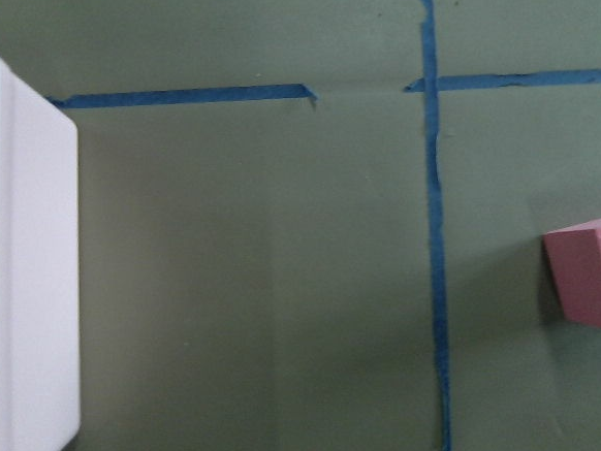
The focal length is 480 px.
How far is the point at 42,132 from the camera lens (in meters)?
0.29

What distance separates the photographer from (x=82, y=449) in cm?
33.1

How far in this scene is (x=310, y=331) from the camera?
0.33 meters

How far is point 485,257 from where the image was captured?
13.11 inches

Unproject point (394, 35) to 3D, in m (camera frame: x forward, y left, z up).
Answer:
(0.341, -0.068, 0.137)

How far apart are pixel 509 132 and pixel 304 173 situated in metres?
0.15

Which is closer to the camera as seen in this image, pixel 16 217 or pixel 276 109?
pixel 16 217

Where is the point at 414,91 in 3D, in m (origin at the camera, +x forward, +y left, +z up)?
(0.339, -0.081, 0.096)

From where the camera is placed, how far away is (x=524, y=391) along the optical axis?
32.8cm

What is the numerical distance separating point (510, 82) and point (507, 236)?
110 millimetres

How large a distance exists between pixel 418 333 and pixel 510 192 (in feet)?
0.39

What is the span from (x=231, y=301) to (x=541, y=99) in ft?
0.86

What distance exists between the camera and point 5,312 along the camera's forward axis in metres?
0.24

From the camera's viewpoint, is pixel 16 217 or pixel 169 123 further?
pixel 169 123

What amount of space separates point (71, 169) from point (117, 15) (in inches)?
4.67

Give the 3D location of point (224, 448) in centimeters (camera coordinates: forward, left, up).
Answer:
(33.0, 5.2, -15.3)

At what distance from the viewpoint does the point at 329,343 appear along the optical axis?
0.33m

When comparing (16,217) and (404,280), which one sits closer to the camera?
(16,217)

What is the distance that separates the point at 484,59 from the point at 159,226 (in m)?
0.26

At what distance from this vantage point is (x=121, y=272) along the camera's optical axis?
13.28 inches

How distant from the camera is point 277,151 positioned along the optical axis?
34.0 centimetres
